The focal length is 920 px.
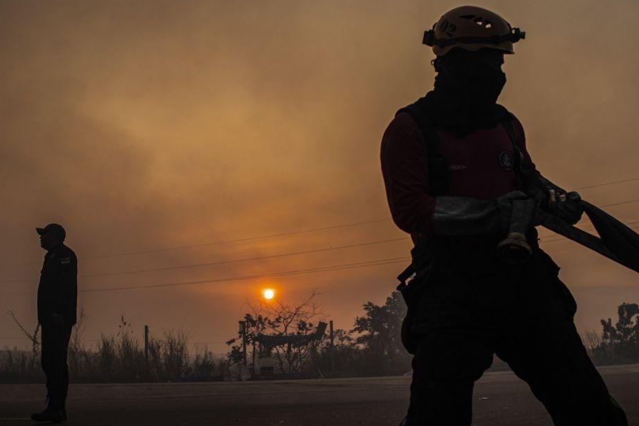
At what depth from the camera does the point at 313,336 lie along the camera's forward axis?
111 ft

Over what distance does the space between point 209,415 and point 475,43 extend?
26.3 ft

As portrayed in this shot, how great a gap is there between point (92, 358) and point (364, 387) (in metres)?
10.5

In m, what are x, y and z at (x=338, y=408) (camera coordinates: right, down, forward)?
(0.24, 2.42, 11.37)

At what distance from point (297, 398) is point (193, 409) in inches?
104

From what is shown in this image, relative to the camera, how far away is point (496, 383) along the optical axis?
57.4 feet

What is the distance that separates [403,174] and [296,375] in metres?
24.6

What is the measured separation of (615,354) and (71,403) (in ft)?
89.6

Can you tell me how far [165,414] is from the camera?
11111 millimetres

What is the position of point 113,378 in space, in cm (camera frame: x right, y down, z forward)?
(-537, 430, 2396)

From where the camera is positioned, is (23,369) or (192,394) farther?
(23,369)

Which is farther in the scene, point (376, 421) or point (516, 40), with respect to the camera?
point (376, 421)

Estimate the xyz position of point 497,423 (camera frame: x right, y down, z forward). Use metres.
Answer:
(1.65, 1.96, 8.52)

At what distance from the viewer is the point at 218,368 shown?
3055 cm

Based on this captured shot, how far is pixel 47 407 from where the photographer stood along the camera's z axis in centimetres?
964

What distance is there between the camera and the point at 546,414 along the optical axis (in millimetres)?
9182

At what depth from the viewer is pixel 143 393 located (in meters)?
18.1

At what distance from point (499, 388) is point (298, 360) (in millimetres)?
16892

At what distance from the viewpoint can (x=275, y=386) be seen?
19918mm

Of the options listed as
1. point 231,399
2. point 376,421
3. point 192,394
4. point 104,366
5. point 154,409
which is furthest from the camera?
point 104,366

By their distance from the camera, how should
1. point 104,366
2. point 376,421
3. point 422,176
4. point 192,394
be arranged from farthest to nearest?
1. point 104,366
2. point 192,394
3. point 376,421
4. point 422,176

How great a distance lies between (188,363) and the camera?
26771 mm

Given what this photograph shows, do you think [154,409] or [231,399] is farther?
[231,399]
